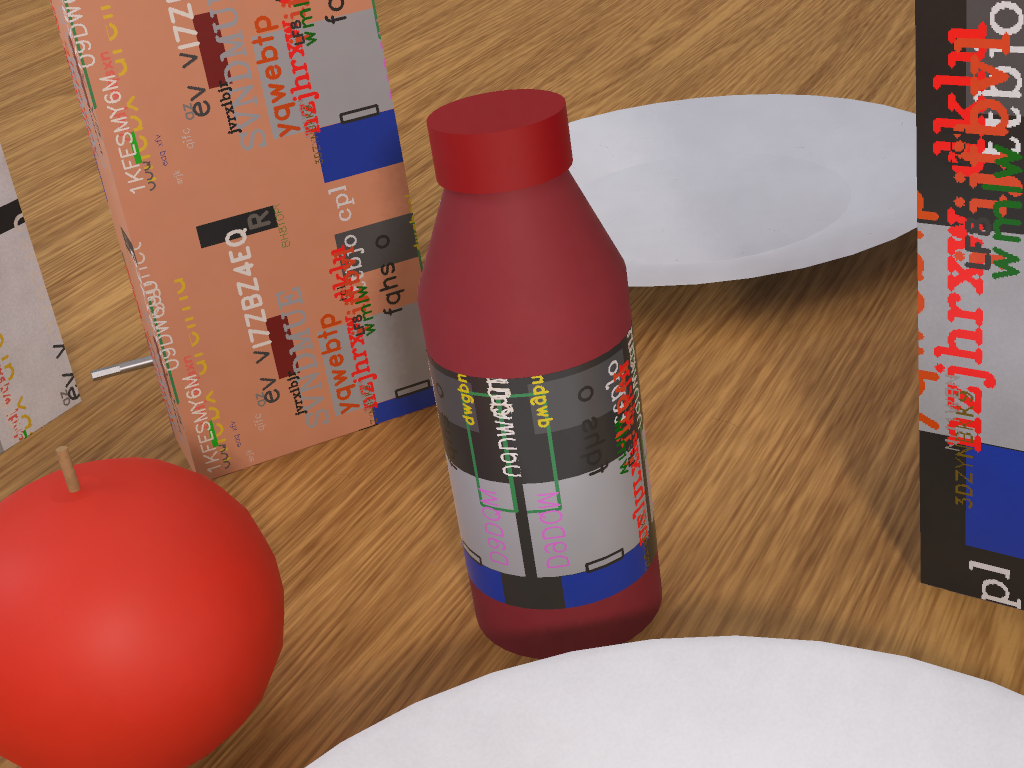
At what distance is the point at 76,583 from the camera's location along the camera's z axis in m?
0.290

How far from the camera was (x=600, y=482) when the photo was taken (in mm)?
325

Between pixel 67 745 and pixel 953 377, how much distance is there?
0.205m

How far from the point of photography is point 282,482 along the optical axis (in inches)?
17.24

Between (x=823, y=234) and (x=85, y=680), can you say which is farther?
(x=823, y=234)

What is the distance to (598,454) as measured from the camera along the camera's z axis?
321 millimetres

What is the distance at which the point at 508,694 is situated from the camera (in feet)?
0.986

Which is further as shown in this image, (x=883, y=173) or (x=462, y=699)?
(x=883, y=173)

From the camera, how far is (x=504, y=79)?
2.637 feet

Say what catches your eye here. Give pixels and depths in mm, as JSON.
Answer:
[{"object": "plate", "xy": [746, 183], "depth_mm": 596}]

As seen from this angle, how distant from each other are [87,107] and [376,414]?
0.129 meters

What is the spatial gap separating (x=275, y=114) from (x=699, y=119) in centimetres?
29.2

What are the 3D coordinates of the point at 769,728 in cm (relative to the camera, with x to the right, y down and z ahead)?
(5.2, 7.0, 29.0)

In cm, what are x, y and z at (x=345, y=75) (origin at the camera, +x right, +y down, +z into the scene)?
(-4.8, -8.9, 41.4)

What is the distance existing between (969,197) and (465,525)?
0.135 metres

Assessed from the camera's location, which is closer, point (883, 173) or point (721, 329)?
point (721, 329)

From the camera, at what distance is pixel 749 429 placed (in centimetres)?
42.7

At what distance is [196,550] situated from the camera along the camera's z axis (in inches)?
11.86
